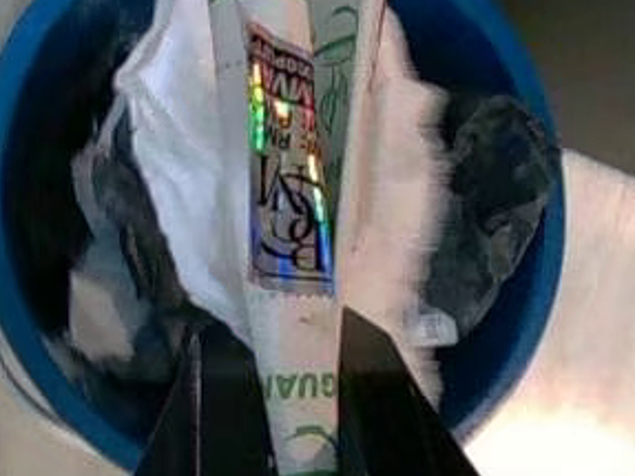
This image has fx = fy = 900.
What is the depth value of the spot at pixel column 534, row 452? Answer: Around 31.3 in.
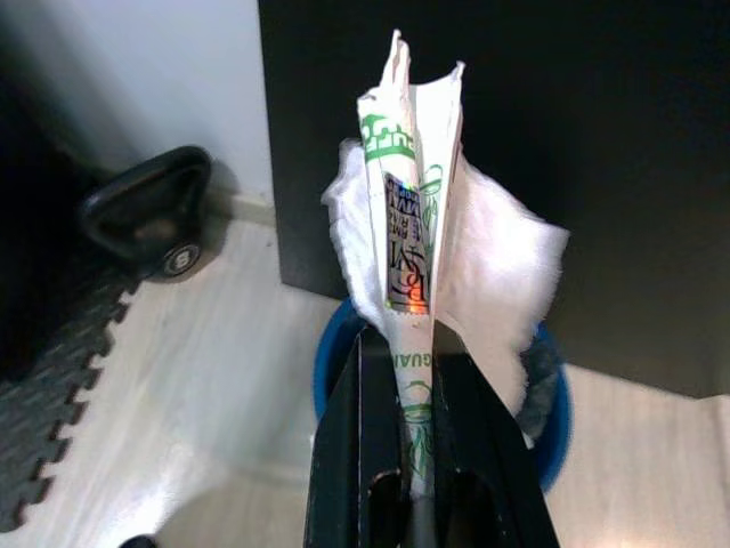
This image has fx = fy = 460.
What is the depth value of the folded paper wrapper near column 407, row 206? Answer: Around 3.7 in.
